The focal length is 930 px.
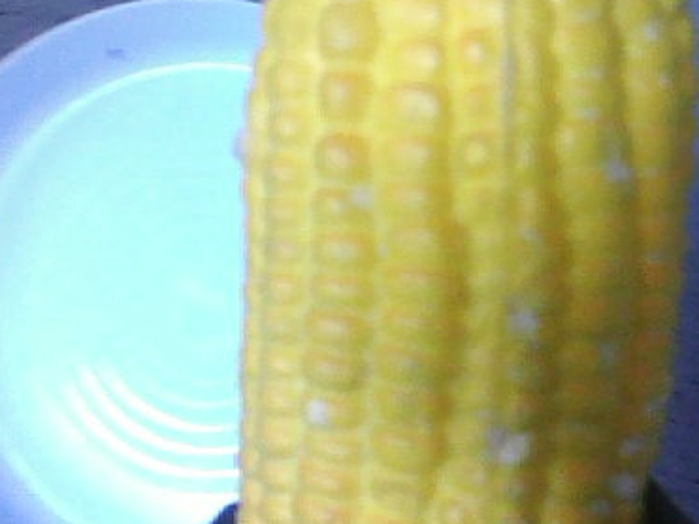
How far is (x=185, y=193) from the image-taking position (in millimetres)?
295

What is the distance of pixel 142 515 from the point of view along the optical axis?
279 millimetres

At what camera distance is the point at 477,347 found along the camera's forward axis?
0.273 feet

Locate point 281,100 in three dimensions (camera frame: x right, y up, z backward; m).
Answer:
(-0.006, 0.015, -0.089)

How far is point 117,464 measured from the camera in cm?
28.3

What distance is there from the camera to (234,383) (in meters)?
0.282

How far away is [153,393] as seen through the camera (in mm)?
285

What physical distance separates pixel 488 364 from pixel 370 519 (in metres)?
0.018

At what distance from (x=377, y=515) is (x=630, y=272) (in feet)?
0.107

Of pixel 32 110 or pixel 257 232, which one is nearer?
pixel 257 232

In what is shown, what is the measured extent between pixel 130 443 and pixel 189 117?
102mm

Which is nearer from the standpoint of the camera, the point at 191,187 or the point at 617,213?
the point at 617,213

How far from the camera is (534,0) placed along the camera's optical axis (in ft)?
0.272

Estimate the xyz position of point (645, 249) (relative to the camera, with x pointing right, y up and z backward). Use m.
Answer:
(0.028, 0.001, -0.085)

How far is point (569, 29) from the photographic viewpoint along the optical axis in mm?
83

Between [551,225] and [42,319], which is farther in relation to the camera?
[42,319]

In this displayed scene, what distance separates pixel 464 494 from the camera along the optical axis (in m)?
0.084

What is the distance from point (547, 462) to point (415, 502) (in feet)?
0.042

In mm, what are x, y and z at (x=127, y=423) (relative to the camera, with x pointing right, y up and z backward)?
(-67, -49, -285)

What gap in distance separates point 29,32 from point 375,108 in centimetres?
26.4
